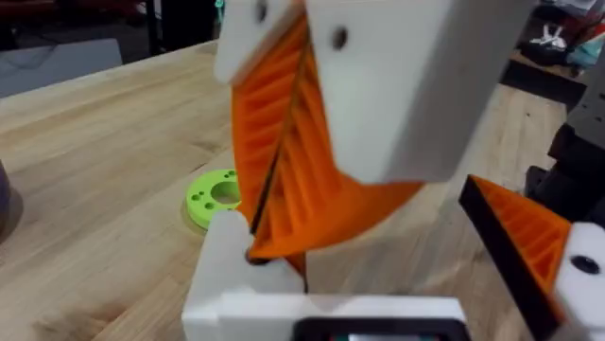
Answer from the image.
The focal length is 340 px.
1. How far does the white holder at (236, 278) sit from the spot at pixel (309, 113) in cm?
Around 5.7 cm.
2. How much distance separates the camera from the white holder at (236, 278) in cm?
Around 10.7 cm.
3. I want to know how far the spot at pixel (399, 27) is from the camera. (in cm)
Around 7.2 cm.
4. How far away does the spot at pixel (164, 225) sit from the point where this was shot in cm?
Around 35.8 cm.
5. how far away is the spot at pixel (262, 72) from the spot at pixel (421, 60)
(in cm)
Around 7.3 cm.
6. Hey, which is nearer the camera, the spot at pixel (309, 113) or the spot at pixel (262, 72)?
The spot at pixel (309, 113).
